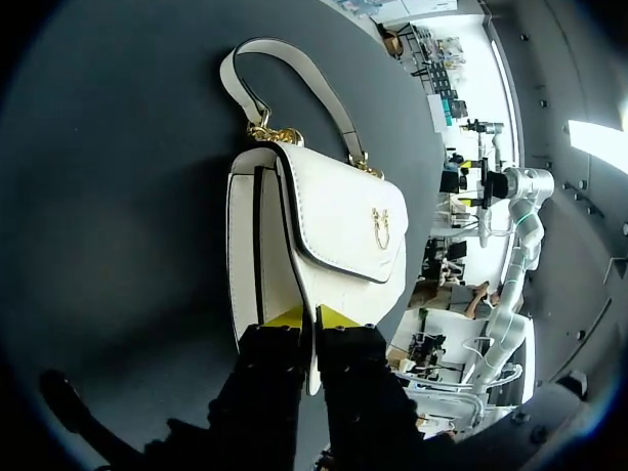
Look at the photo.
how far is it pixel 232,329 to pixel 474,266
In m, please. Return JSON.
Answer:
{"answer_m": 5.85}
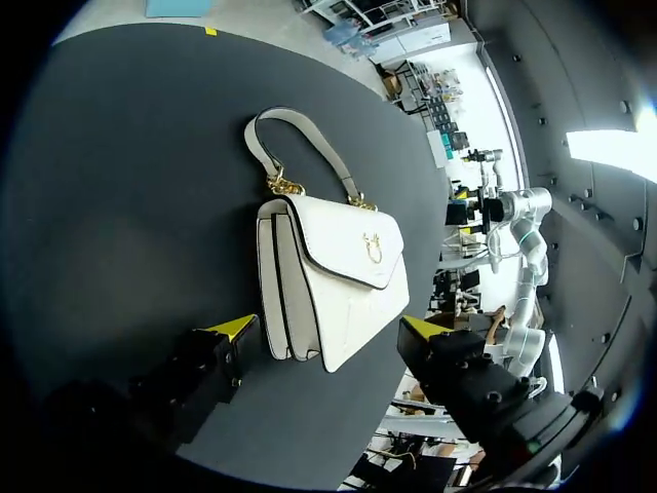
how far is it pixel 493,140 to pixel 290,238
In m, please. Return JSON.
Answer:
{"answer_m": 5.48}
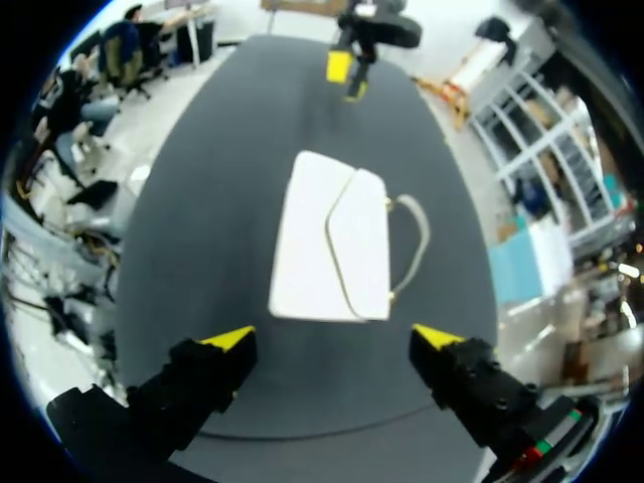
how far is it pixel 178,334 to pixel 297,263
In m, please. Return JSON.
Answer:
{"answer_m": 0.18}
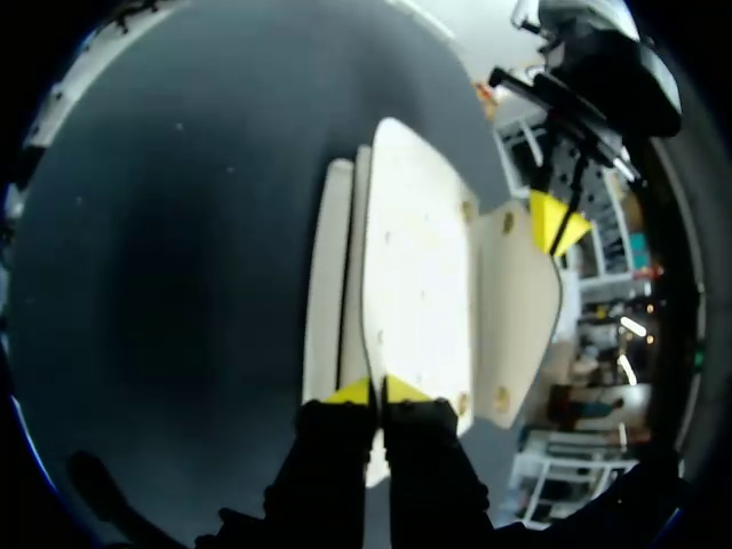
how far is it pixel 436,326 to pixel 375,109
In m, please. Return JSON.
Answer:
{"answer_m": 0.22}
